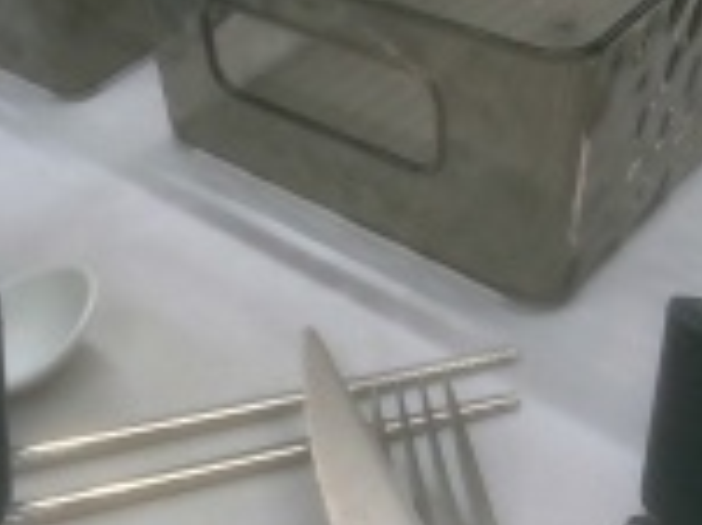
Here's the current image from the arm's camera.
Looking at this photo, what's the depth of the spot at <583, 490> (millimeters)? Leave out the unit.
229
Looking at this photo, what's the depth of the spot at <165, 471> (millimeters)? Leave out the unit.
236
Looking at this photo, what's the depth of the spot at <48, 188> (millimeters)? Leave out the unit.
328
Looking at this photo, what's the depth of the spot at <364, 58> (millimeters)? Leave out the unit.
255
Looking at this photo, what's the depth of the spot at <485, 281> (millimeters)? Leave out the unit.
278
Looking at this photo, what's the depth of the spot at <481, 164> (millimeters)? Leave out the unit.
252
